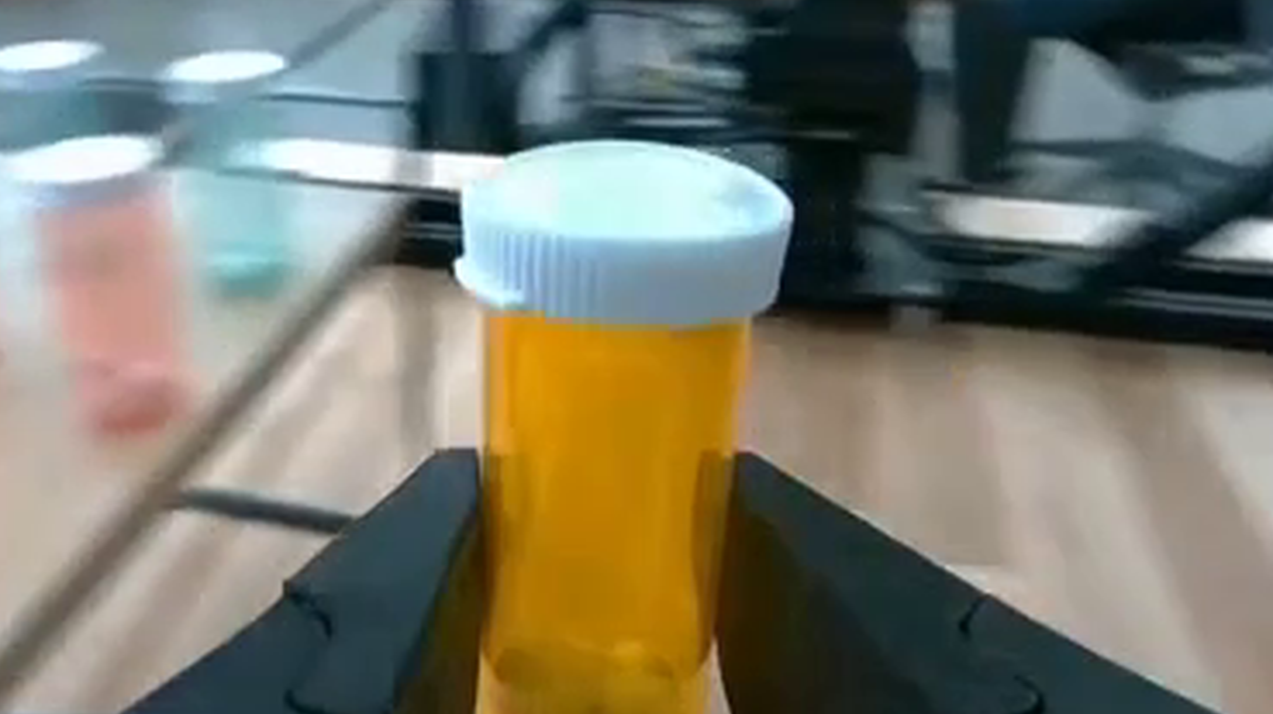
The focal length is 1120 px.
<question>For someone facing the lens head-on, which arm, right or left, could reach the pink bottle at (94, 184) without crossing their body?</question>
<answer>right</answer>
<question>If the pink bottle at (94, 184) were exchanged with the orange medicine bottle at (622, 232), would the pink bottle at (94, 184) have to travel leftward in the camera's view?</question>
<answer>no</answer>
